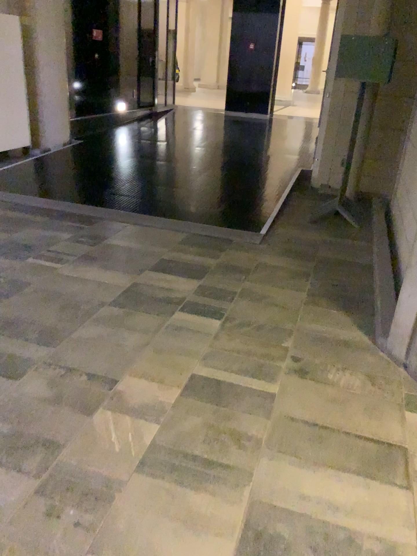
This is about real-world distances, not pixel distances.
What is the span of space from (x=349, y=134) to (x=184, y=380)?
3.48 metres

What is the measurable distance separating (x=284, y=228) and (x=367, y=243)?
2.70 ft

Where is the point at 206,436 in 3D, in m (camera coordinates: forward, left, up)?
(2.00, 0.01, -0.71)

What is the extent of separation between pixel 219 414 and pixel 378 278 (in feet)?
6.47

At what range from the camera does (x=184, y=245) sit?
4117mm

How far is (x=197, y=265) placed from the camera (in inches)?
147

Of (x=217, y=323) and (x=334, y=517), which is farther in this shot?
(x=217, y=323)

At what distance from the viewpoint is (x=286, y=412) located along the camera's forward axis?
2180mm

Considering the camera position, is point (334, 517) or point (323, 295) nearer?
point (334, 517)

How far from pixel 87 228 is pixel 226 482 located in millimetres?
3134

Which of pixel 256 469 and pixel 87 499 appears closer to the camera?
pixel 87 499

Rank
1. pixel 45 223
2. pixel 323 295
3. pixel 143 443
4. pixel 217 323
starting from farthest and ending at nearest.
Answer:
pixel 45 223
pixel 323 295
pixel 217 323
pixel 143 443

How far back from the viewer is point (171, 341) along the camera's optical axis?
2.68 meters

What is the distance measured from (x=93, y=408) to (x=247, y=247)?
237cm

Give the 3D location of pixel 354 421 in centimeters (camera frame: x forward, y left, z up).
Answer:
(215, -68, -69)

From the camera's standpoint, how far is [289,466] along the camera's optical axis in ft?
6.17

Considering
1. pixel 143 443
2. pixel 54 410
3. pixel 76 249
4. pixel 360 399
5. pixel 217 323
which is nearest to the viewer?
pixel 143 443

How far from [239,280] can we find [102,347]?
4.28ft

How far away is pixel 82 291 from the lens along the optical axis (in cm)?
320

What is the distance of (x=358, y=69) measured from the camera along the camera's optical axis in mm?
4500

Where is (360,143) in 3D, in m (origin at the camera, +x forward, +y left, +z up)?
(4.70, -1.56, 1.31)

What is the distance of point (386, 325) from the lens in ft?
9.40

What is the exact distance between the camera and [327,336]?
2832 millimetres
